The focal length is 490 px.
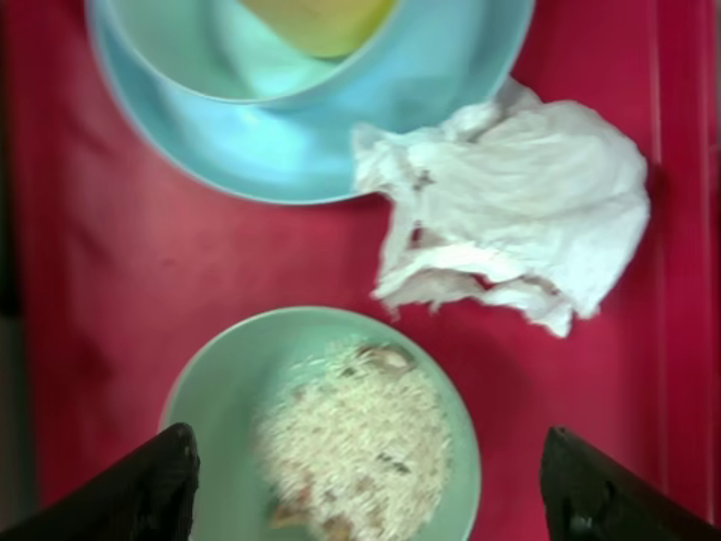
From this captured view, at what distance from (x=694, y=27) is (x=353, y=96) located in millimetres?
134

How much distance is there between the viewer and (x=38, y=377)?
235 mm

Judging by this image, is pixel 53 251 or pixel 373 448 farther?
pixel 53 251

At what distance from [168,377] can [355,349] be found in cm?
9.2

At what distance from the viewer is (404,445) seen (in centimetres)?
20.9

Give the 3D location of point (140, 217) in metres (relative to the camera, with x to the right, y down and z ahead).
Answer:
(-0.105, -0.025, 0.233)

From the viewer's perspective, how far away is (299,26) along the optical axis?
0.522ft

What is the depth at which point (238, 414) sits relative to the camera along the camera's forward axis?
8.64 inches

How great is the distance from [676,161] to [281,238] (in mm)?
167

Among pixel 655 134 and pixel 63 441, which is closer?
pixel 655 134

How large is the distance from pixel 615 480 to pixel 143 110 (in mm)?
218

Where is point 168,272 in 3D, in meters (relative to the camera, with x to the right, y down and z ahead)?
(-0.090, 0.001, 0.232)

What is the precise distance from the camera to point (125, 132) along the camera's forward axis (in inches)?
9.13

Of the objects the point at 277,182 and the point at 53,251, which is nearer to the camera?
the point at 277,182

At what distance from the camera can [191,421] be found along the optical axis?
204 mm

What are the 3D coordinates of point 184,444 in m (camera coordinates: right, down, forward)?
(-0.032, 0.031, 0.089)

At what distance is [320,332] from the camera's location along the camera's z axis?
21.6cm

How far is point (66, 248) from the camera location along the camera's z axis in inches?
9.40

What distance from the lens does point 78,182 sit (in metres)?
0.237

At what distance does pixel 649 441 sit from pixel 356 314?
13.3cm

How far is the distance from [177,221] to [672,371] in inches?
8.84
